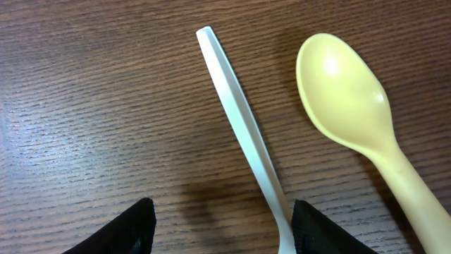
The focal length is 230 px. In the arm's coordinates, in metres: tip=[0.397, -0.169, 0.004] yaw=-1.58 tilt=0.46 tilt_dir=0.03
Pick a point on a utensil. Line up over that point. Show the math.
Utensil: pixel (232, 98)
Spot straight below the gripper: (223, 200)
Error right in the picture ~ 0.005 m
Error up in the picture ~ 0.048 m
Picture right, in the arm's axes = (cos(yaw), sin(yaw)) = (cos(-1.58), sin(-1.58)) = (-0.009, -1.000)
Picture up, in the arm's axes = (-sin(yaw), cos(yaw)) = (1.000, -0.009)
Move = error right * picture right + error up * picture up = 0.005 * (-0.009, -1.000) + 0.048 * (1.000, -0.009) = (0.048, -0.005) m
Target = tip + move = (0.397, -0.169) + (0.048, -0.005) = (0.445, -0.174) m
Length of the move = sqrt(0.048**2 + (-0.005)**2) = 0.048 m
Already lined up (within 0.02 m)? 0.048 >= 0.02, so no
